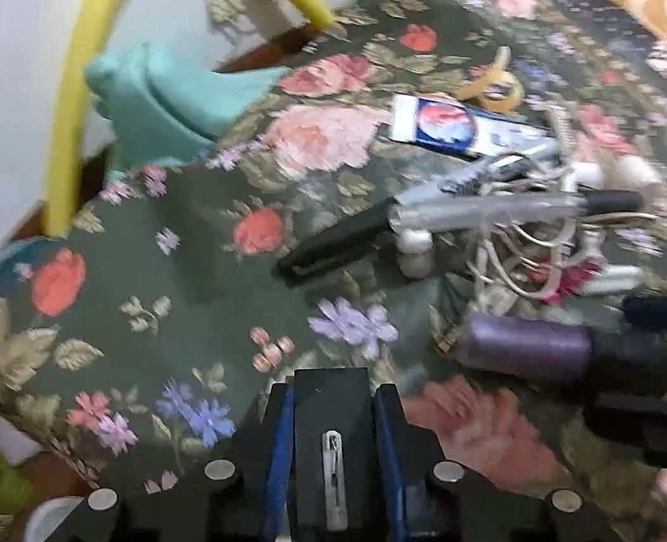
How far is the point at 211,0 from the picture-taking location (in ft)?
2.187

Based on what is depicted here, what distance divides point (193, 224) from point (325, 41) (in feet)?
0.588

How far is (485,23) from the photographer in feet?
0.739

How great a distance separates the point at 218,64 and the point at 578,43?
0.803 metres

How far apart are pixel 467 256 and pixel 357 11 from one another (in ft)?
0.666

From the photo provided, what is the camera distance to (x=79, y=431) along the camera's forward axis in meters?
0.100

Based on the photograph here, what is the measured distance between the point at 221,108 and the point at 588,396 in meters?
0.592

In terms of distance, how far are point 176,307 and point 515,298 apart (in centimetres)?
13.2

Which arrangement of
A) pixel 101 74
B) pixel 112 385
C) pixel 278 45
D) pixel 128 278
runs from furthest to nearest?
pixel 278 45 > pixel 101 74 > pixel 128 278 > pixel 112 385

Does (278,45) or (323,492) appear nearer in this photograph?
(323,492)

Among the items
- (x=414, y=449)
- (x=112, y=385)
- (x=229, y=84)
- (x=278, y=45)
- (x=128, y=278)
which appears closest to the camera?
(x=414, y=449)

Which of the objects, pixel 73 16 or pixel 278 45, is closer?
pixel 73 16

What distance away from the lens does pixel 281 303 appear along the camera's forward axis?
139mm

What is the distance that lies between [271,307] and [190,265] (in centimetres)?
3.7

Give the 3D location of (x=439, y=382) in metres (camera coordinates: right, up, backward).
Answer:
(0.037, -0.038, -0.129)

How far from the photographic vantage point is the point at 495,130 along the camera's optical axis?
0.526ft

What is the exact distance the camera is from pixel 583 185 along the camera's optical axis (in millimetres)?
149

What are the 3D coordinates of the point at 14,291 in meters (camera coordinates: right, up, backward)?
(-0.135, -0.006, -0.125)

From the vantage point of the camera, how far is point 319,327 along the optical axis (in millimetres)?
136

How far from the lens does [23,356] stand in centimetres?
11.1

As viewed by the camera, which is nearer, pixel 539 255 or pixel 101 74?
pixel 539 255

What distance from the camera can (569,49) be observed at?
26.0 cm

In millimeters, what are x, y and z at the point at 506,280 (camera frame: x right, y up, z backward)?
(67, -3, -143)
